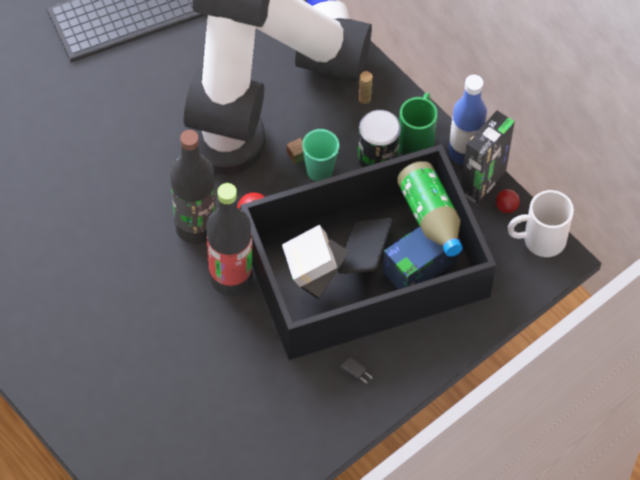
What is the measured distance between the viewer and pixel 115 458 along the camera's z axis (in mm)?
3665

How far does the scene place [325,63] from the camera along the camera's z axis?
396.3 centimetres

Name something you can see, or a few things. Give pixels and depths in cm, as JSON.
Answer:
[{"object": "mug", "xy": [546, 223], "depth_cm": 389.8}]

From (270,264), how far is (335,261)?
16.0 centimetres

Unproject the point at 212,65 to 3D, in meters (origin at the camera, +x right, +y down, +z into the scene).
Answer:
(-0.188, -0.306, 3.769)

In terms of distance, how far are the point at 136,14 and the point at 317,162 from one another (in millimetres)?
507

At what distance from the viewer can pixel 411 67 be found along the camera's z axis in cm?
473.0

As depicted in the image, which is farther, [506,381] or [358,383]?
[358,383]

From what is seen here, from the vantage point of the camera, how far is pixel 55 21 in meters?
4.089

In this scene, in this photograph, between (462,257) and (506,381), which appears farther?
(462,257)

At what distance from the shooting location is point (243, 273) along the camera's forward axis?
3766 mm

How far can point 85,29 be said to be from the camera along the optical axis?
407.7cm

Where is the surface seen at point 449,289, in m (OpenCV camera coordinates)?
(0.225, 0.086, 3.741)

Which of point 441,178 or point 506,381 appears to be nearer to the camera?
point 506,381

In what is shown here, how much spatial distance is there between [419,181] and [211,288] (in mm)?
417

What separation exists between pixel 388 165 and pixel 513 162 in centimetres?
83.6

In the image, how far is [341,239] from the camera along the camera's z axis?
3877 mm

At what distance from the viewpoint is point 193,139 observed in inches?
142.76
